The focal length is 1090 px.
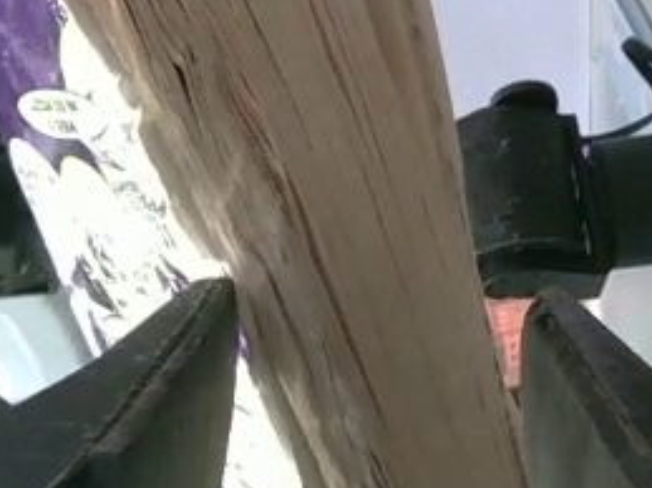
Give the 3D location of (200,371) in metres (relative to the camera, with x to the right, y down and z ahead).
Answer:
(-0.013, 0.013, 0.119)

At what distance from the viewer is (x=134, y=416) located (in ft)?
0.312

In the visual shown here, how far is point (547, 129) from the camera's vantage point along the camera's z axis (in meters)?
0.482

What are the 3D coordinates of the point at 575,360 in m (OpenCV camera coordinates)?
(0.025, 0.012, 0.109)

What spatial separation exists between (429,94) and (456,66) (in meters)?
0.697

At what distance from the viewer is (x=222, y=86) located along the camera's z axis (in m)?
0.137

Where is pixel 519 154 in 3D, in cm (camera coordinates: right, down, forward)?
(8.6, -4.0, 47.5)

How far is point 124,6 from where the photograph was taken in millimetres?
133

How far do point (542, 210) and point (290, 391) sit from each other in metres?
0.335

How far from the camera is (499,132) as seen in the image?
480 mm

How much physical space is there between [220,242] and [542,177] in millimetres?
347

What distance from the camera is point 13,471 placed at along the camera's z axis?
0.083 metres

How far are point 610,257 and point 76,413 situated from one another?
41.8cm

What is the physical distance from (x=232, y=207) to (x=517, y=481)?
57 mm

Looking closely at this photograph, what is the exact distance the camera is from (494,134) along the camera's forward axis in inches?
19.00

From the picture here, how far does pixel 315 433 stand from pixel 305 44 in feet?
0.172

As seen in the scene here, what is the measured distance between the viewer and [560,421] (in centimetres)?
11.2

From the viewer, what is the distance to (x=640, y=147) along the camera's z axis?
1.629 ft
